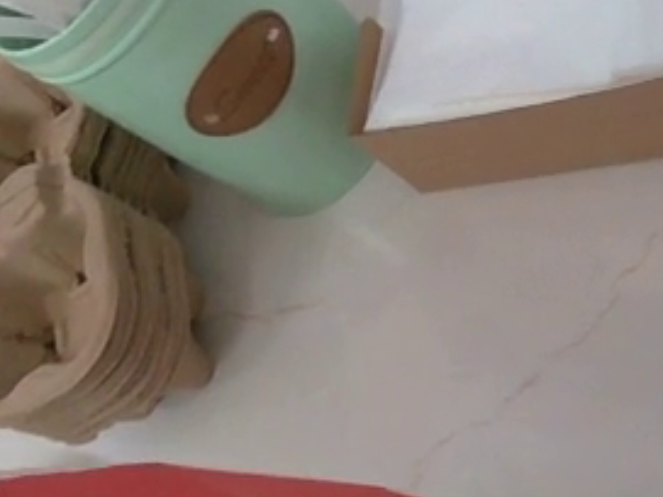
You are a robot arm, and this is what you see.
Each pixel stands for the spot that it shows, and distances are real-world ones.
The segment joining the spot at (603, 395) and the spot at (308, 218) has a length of 18.8 centimetres.
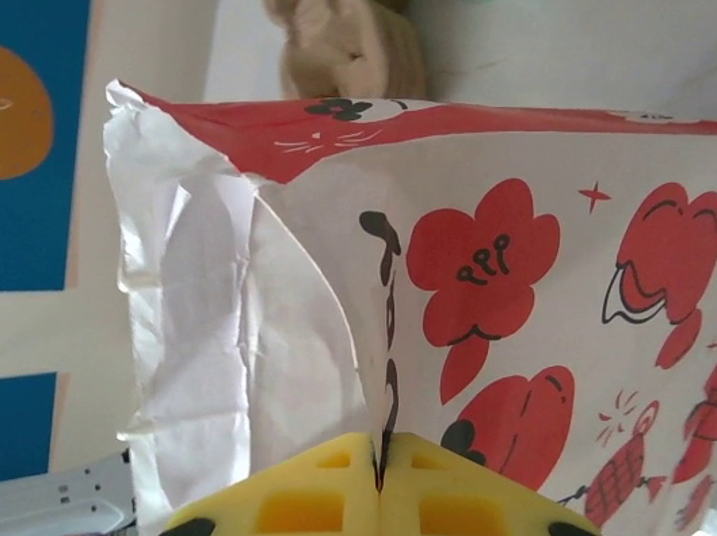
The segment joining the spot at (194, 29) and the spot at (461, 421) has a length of 80.9 centimetres.
